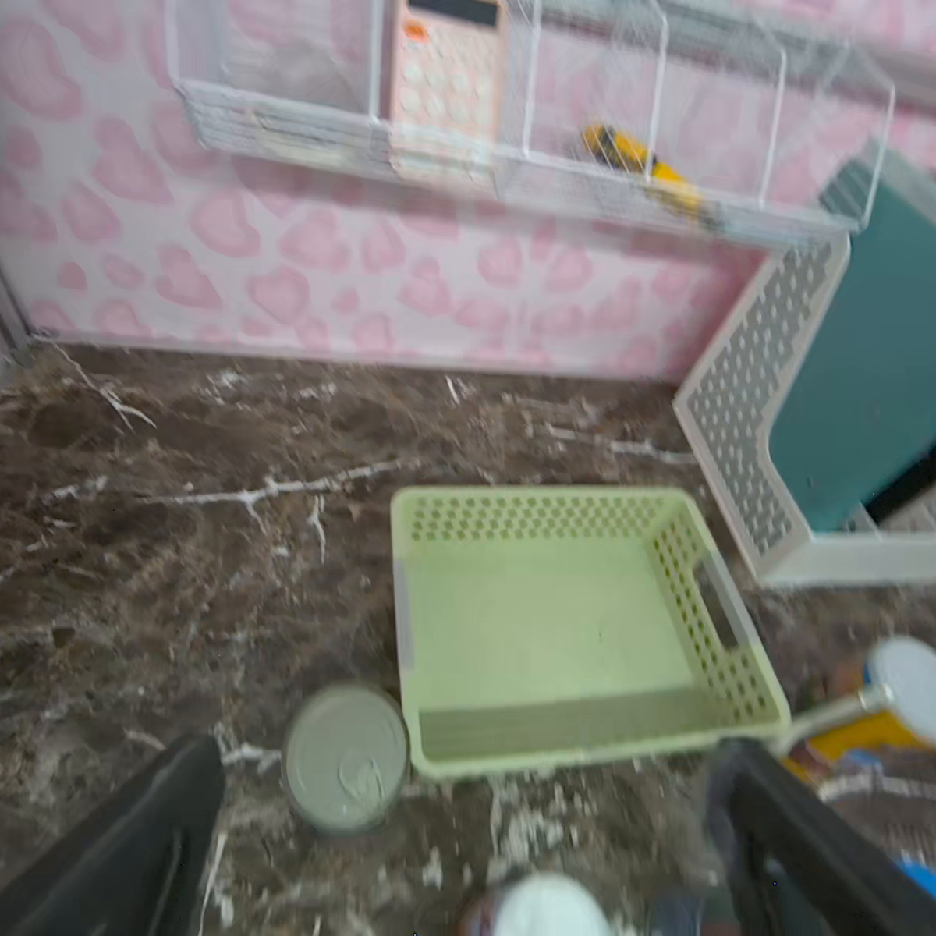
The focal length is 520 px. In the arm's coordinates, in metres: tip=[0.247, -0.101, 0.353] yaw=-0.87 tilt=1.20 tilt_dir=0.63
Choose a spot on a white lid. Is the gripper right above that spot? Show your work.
White lid: pixel (909, 668)
Going straight down, the gripper lands at: (370, 906)
Offset right in the picture: about 0.343 m
Offset up in the picture: about 0.114 m
Picture right, in the arm's axes = (cos(yaw), sin(yaw)) = (cos(-0.87), sin(-0.87)) = (0.645, -0.764)
Picture up, in the arm's axes = (-sin(yaw), cos(yaw)) = (0.764, 0.645)
Move = offset right * picture right + offset up * picture up = 0.343 * (0.645, -0.764) + 0.114 * (0.764, 0.645) = (0.308, -0.189) m
New position = tip + move = (0.247, -0.101) + (0.308, -0.189) = (0.555, -0.290) m
Length of the move = sqrt(0.308^2 + (-0.189)^2) = 0.361 m
Lined up (within 0.02 m)? 0.361 >= 0.02, so no
